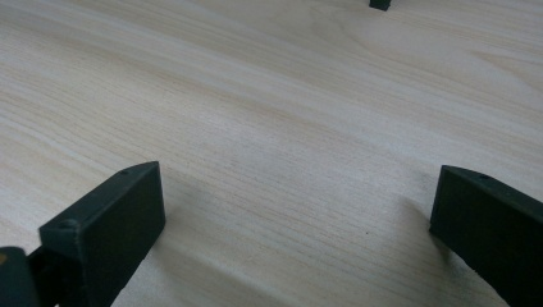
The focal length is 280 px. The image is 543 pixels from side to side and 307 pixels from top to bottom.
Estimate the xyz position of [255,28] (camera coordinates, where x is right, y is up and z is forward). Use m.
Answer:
(-0.010, 0.081, 0.180)

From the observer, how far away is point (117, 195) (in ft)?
0.217

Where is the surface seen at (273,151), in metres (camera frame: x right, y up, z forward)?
(0.001, 0.001, 0.132)

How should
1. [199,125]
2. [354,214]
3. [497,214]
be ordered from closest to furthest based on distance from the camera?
[497,214] → [354,214] → [199,125]

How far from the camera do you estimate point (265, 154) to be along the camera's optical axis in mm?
132

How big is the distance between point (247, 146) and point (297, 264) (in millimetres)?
57

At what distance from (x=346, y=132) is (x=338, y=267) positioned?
6.4 centimetres

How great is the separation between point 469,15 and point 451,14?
12 mm

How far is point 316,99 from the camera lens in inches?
5.96

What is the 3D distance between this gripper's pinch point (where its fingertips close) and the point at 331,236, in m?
0.032

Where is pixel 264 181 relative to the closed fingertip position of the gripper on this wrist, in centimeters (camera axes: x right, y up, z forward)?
(-1.2, -0.6, 1.3)

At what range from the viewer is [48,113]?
147 millimetres

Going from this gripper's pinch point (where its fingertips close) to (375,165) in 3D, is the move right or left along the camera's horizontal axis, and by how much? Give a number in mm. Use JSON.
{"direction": "right", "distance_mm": 41}

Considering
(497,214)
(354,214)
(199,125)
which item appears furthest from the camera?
(199,125)

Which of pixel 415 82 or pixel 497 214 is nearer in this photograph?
pixel 497 214

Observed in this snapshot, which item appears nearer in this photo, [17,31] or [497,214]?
[497,214]

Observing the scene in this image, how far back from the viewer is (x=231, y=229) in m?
0.116

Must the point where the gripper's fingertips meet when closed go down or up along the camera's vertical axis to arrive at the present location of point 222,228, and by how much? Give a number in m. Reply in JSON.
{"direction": "down", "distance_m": 0.025}

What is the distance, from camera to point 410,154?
0.134m

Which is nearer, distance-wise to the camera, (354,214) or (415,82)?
(354,214)

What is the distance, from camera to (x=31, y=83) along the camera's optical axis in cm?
15.7

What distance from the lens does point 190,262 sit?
0.367 feet

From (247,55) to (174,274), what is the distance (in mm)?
124

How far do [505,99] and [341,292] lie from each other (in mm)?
136

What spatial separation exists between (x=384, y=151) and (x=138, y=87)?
0.133 meters

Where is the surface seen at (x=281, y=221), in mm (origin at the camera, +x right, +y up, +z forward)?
(4, -29, 117)

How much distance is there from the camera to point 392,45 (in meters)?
0.173
